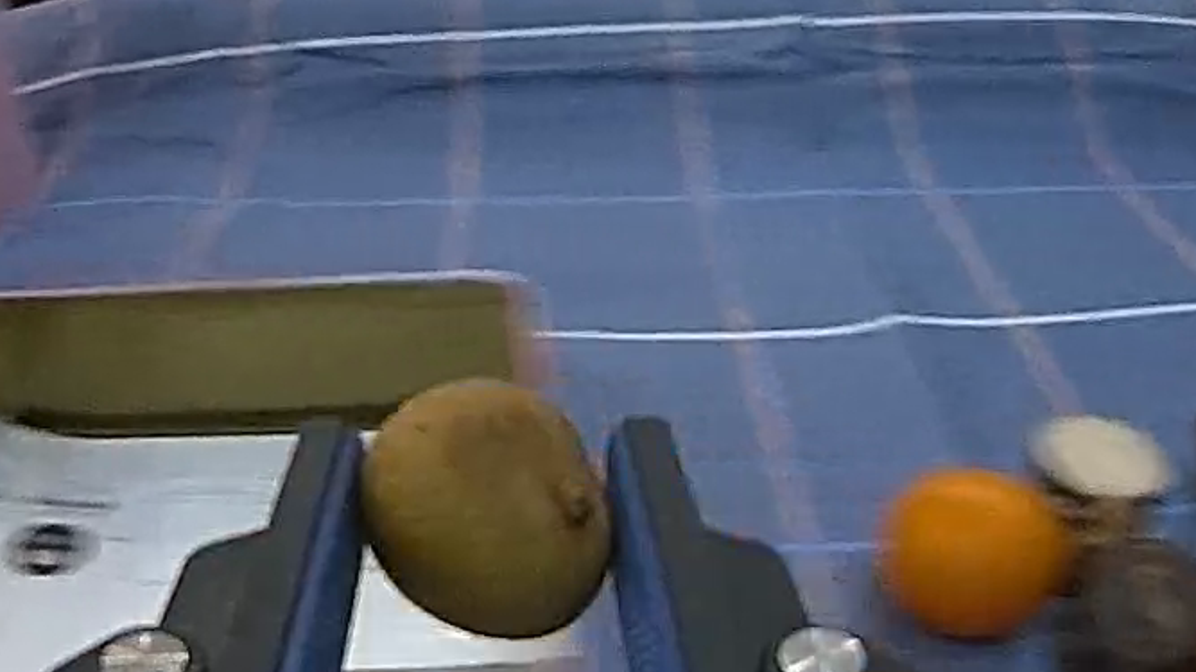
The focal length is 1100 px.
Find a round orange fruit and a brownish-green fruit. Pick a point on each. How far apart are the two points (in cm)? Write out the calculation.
Round orange fruit: at (976, 547), depth: about 19.7 cm
Brownish-green fruit: at (488, 515), depth: about 10.2 cm
Difference across the image: about 10.8 cm
Depth difference = 19.7 - 10.2 = 9.5 cm
Total distance = sqrt(difference across the image^2 + depth difference^2) = sqrt(10.8^2 + 9.5^2) = 14.4 cm
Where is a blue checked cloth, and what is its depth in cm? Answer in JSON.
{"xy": [856, 223], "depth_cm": 37.5}
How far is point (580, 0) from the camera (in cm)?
46.1
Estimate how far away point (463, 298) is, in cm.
26.3
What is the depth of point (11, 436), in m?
0.27
